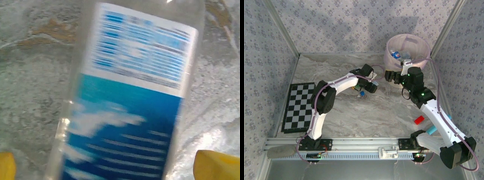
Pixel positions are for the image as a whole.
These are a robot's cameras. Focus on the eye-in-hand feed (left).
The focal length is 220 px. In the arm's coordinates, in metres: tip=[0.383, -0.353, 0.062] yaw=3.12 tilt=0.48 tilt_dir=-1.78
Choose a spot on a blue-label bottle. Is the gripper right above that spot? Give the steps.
Blue-label bottle: pixel (131, 104)
Spot straight below the gripper: (103, 163)
Offset right in the picture ≈ 0.007 m
Offset up in the picture ≈ 0.027 m
Picture right, in the arm's axes = (cos(yaw), sin(yaw)) = (cos(3.12), sin(3.12)) = (-1.000, 0.022)
Picture up, in the arm's axes = (-sin(yaw), cos(yaw)) = (-0.022, -1.000)
Move = offset right × picture right + offset up × picture up = 0.007 × (-1.000, 0.022) + 0.027 × (-0.022, -1.000) = (-0.008, -0.027) m
Target = tip + move = (0.383, -0.353) + (-0.008, -0.027) = (0.375, -0.380) m
Length of the move = √((-0.008)² + (-0.027)²) = 0.028 m
Lined up (within 0.02 m)? 0.028 ≥ 0.02, so no
